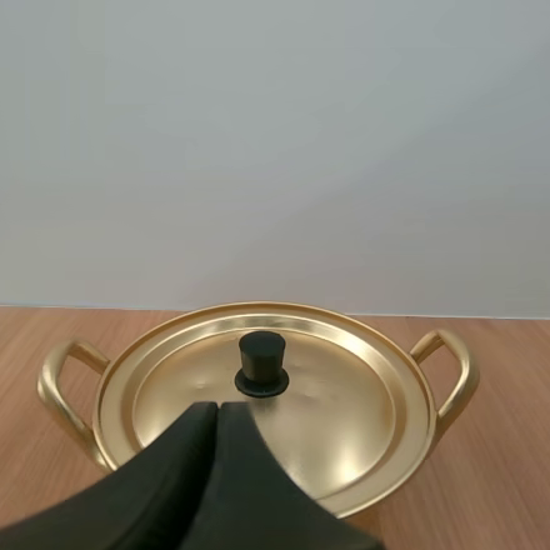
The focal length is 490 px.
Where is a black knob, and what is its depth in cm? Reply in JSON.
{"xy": [263, 361], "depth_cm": 23.0}
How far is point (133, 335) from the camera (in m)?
0.41
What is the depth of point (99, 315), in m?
0.44
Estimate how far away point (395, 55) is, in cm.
33.9
